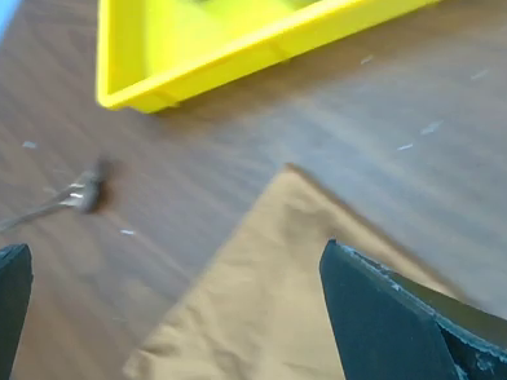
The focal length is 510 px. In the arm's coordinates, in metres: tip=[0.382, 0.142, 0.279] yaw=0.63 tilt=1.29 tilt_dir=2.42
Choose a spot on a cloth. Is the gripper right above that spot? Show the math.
Cloth: at (239, 367)
Where the gripper would land: (410, 320)
Gap right in the image: about -0.138 m
Gap up in the image: about -0.030 m
Image right, in the arm's axes = (cos(yaw), sin(yaw)) = (cos(0.63), sin(0.63)) = (0.808, 0.589)
Image up, in the arm's axes = (-sin(yaw), cos(yaw)) = (-0.589, 0.808)
Move = gap right * image right + gap up * image up = -0.138 * (0.808, 0.589) + (-0.030) * (-0.589, 0.808) = (-0.094, -0.106) m
New position = tip + move = (0.382, 0.142) + (-0.094, -0.106) = (0.288, 0.036) m
Distance to move = sqrt((-0.094)^2 + (-0.106)^2) = 0.142 m
Lined up (within 0.02 m)? 0.142 >= 0.02, so no
